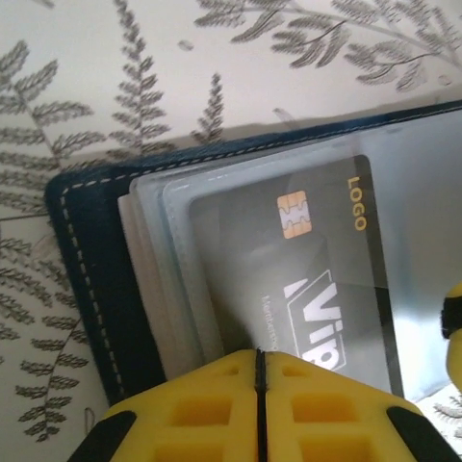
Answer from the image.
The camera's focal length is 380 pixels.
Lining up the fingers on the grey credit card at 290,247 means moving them 0.8 cm to the right and 2.5 cm up.
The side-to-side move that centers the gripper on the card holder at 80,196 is 3.8 cm to the left.
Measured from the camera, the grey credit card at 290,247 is 9.8 cm away.
